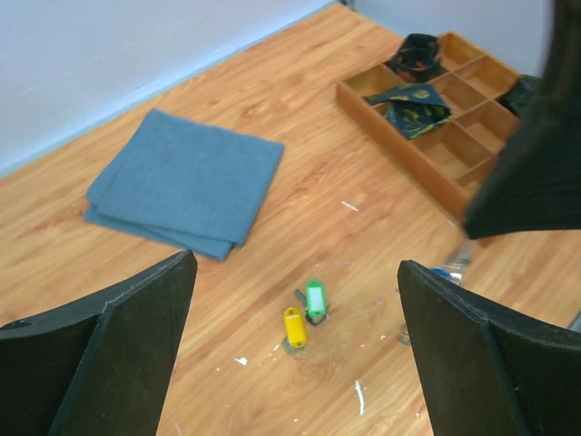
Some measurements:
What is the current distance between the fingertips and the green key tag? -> about 30.1 centimeters
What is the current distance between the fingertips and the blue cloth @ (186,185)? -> about 41.3 centimeters
